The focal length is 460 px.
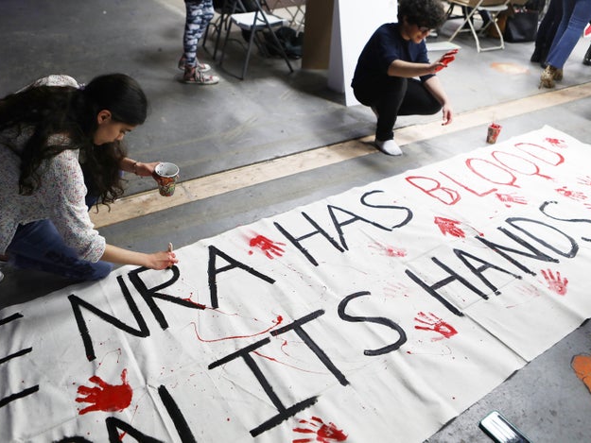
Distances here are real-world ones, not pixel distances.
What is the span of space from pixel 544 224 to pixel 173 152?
209 centimetres

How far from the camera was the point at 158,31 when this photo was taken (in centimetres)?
453

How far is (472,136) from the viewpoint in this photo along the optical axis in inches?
127

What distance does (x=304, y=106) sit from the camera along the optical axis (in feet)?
11.2

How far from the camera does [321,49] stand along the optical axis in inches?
154

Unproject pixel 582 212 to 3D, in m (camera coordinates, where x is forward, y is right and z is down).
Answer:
(2.52, 1.57, -0.05)

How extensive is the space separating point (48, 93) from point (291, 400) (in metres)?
1.19

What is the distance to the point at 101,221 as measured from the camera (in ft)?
7.06

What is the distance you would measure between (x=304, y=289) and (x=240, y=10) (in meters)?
3.42

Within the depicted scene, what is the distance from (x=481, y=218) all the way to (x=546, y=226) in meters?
0.33

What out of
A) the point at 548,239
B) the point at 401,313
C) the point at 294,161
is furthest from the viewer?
the point at 294,161

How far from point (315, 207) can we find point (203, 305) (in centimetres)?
85

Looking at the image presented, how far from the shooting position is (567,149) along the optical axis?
313cm

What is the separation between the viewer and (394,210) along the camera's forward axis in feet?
7.88

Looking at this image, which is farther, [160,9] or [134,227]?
[160,9]

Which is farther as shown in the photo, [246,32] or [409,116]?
[246,32]

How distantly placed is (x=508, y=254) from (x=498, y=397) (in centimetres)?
83

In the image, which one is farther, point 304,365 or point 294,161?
point 294,161

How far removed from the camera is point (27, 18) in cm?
452

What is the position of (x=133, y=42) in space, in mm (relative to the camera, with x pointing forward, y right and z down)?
(4227, -1503, -1668)

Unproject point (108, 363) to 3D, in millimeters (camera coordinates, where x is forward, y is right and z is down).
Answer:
(1530, -630, 477)

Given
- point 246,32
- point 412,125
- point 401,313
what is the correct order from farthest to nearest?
1. point 246,32
2. point 412,125
3. point 401,313

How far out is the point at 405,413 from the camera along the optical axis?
1.47 meters
